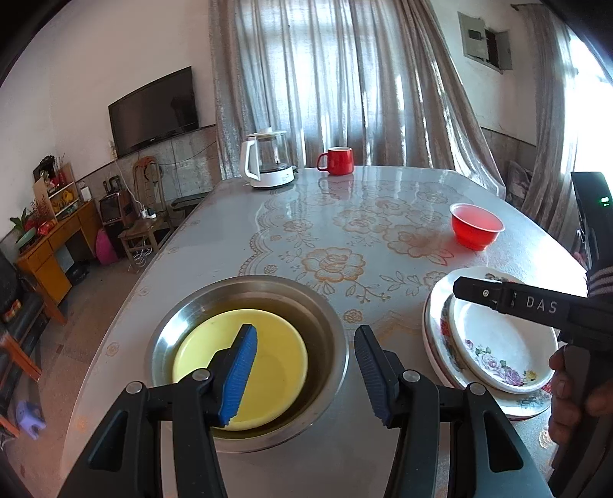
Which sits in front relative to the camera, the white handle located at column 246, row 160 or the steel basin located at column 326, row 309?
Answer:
The steel basin
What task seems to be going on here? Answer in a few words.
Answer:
Sorting or stacking dishes
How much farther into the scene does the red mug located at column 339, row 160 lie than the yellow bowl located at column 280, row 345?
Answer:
49.5cm
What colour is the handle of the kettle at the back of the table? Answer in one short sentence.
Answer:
The kettle's handle is white.
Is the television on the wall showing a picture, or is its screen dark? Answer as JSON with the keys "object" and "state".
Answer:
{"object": "television", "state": "dark screen"}
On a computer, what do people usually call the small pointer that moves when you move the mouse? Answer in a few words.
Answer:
The cursor
